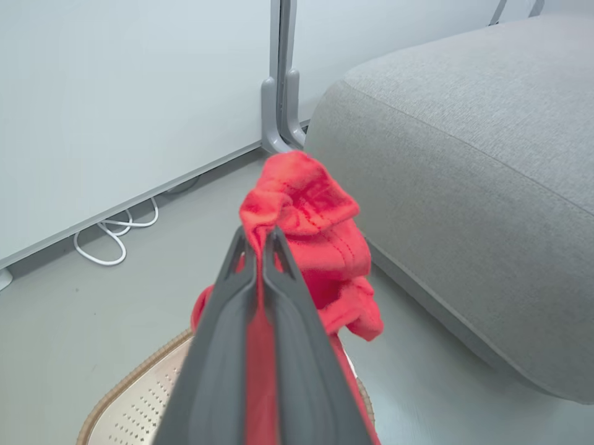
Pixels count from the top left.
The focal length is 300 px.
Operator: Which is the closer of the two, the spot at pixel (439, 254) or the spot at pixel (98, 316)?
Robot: The spot at pixel (439, 254).
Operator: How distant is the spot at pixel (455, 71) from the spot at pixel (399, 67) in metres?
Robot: About 0.080 m.
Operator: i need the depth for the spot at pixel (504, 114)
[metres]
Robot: About 0.382 m.
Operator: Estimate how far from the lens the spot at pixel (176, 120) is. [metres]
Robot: About 0.595 m.
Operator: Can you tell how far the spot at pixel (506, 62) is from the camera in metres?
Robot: About 0.475 m.
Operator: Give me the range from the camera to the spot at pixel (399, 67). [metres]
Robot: About 0.481 m.
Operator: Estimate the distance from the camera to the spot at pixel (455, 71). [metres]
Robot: About 0.455 m.
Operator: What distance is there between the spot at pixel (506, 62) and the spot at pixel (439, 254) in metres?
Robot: About 0.320 m.
